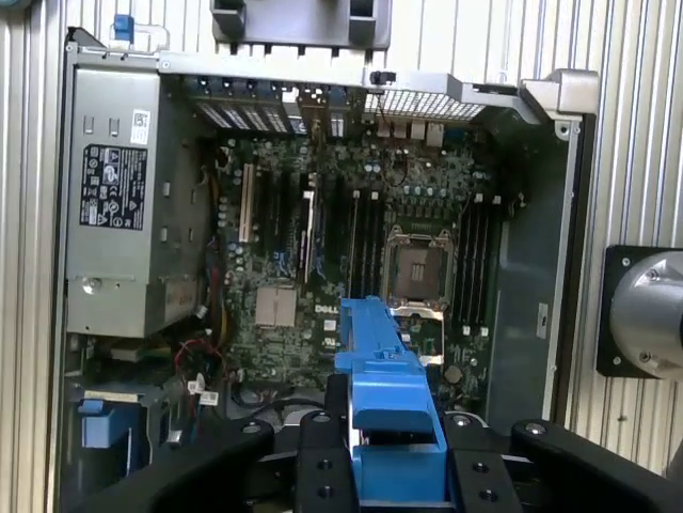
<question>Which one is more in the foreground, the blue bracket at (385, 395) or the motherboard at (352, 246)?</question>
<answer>The blue bracket is nearer.</answer>
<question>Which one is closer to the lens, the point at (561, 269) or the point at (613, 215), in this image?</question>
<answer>The point at (561, 269), I think.</answer>
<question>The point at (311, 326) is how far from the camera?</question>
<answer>Close to 491 mm.</answer>
